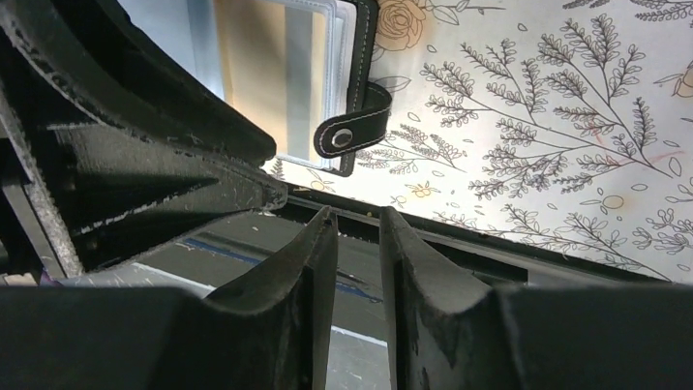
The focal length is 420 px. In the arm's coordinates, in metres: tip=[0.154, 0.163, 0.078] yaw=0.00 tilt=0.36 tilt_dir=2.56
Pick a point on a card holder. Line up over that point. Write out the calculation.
Card holder: pixel (266, 34)
Spot straight below the gripper: (404, 106)
Gap right in the picture ≈ -0.064 m
Gap up in the picture ≈ 0.033 m
Picture right, in the arm's axes = (cos(yaw), sin(yaw)) = (cos(0.00), sin(0.00)) = (1.000, 0.000)
Picture up, in the arm's axes = (-sin(yaw), cos(yaw)) = (0.000, 1.000)
Move = gap right × picture right + gap up × picture up = -0.064 × (1.000, 0.000) + 0.033 × (0.000, 1.000) = (-0.064, 0.033) m
Target = tip + move = (0.154, 0.163) + (-0.064, 0.033) = (0.090, 0.196) m
Length of the move = √((-0.064)² + 0.033²) = 0.072 m
Lined up to begin with (within 0.02 m)? 0.072 ≥ 0.02, so no
